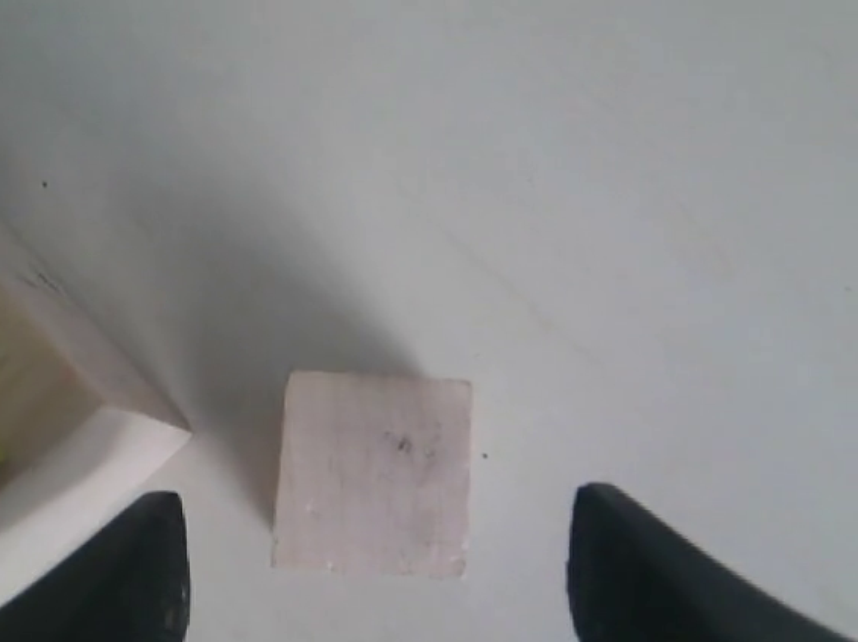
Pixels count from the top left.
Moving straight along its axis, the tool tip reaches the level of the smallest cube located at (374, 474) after 0.03 meters.
